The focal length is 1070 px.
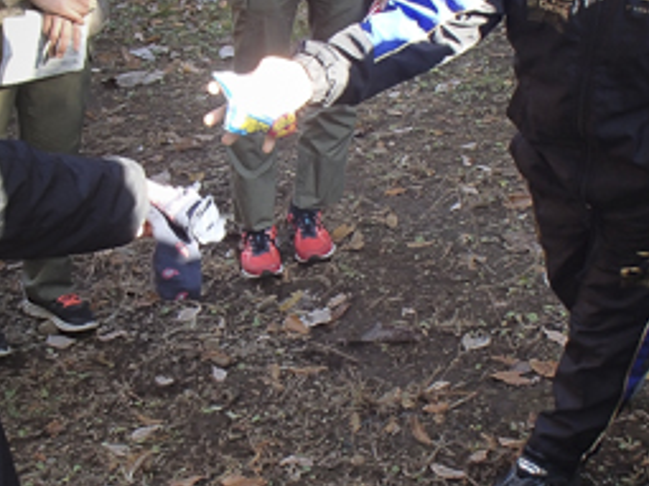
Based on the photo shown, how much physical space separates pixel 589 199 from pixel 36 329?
268 centimetres

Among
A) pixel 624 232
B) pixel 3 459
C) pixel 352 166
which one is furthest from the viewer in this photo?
pixel 352 166

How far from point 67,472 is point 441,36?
2.17 meters

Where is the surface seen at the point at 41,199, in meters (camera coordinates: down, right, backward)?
(-0.09, -0.61, -2.30)

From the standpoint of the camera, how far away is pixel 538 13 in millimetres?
3008

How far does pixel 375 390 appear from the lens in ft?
13.9

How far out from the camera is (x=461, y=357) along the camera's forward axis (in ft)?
14.3

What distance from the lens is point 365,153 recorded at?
5.95 meters

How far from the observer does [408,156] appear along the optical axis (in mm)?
5867

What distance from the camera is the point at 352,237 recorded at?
17.1 ft

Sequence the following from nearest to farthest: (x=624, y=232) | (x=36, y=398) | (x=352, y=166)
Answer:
(x=624, y=232) < (x=36, y=398) < (x=352, y=166)

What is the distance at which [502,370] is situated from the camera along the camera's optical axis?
14.0 ft

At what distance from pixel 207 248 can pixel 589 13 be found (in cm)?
265

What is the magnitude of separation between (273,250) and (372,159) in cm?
119

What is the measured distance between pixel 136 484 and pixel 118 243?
68.4 inches

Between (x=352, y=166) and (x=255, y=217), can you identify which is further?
(x=352, y=166)

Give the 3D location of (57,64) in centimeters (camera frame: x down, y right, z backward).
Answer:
(-68, -102, -406)

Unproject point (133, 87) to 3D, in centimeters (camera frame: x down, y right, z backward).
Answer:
(-99, -122, -681)

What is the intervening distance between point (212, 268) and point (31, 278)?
86 centimetres

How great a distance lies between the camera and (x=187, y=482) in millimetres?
3894

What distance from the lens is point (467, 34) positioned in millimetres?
3051

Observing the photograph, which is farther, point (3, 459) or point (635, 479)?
point (635, 479)
